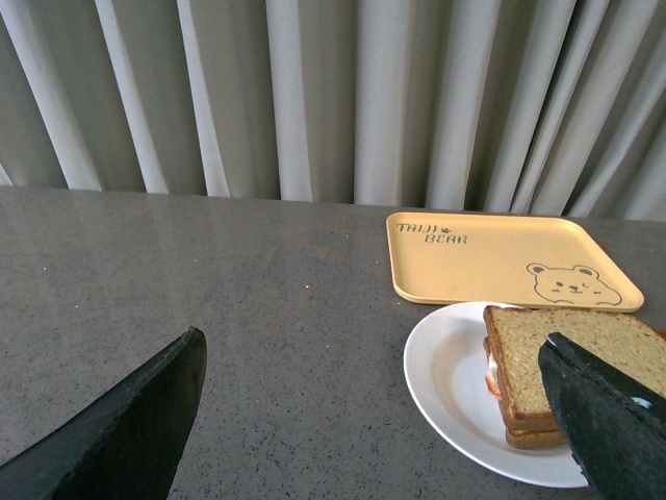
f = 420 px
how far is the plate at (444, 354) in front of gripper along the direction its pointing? 23.0 centimetres
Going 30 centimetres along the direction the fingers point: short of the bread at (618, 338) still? no
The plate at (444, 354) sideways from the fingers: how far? right: 10.3 centimetres
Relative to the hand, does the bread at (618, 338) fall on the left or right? right
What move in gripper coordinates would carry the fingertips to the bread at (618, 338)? right: 23.5 centimetres, down: 16.6 centimetres, forward: 19.0 centimetres
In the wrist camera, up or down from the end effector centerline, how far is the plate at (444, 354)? down: 22.1 centimetres
